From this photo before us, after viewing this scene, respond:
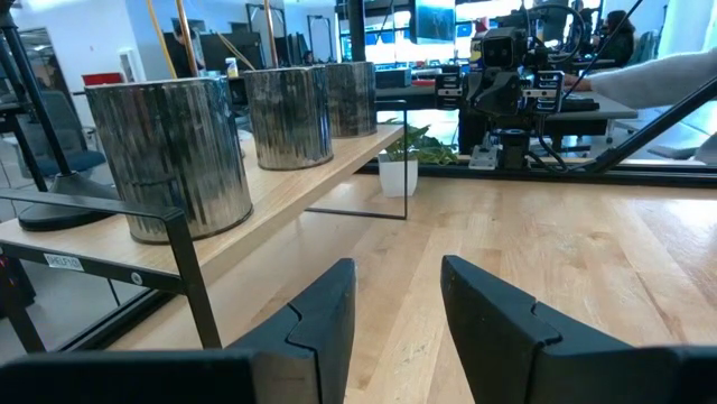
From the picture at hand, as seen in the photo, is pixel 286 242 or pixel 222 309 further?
pixel 286 242

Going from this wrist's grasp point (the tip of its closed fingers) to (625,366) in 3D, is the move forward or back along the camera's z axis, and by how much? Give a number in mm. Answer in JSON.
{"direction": "back", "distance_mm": 69}

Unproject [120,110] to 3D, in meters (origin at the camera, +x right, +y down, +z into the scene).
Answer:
(-0.120, -0.047, 0.178)

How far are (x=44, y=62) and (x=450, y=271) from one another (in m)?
5.715

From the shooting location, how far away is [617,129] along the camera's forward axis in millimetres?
949

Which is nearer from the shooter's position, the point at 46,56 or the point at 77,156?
the point at 77,156

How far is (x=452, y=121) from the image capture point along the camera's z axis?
104.8 cm

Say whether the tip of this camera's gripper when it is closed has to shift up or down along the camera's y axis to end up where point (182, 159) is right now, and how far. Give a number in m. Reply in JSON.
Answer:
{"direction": "up", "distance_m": 0.044}

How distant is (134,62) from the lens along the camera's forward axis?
4691 mm

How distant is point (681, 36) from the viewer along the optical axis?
11.488ft

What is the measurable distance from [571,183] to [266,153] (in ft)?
1.883

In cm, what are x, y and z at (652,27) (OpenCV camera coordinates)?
(293.2, -179.4, 361.6)

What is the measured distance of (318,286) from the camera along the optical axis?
84mm

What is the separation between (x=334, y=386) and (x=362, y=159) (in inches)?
12.35

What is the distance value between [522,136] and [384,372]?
1.817 feet

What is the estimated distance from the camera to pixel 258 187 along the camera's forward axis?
0.963ft

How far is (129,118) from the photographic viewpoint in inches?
7.08

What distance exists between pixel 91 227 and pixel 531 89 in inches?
21.13

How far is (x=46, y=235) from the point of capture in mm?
231

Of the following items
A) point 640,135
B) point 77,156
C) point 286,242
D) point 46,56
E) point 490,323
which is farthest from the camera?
point 46,56

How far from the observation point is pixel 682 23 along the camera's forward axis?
11.384ft

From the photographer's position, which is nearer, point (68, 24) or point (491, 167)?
point (491, 167)

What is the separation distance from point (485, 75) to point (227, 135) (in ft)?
1.443

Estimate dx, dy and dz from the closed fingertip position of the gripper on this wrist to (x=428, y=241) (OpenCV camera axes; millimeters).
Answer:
(81, 30, 383)

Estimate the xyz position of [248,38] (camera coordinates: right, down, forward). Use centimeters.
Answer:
(-127.4, -187.7, 405.7)

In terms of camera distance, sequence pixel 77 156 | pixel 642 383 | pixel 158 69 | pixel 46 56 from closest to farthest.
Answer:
pixel 642 383, pixel 77 156, pixel 46 56, pixel 158 69

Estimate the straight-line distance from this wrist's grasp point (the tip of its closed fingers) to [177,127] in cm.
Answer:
14.4
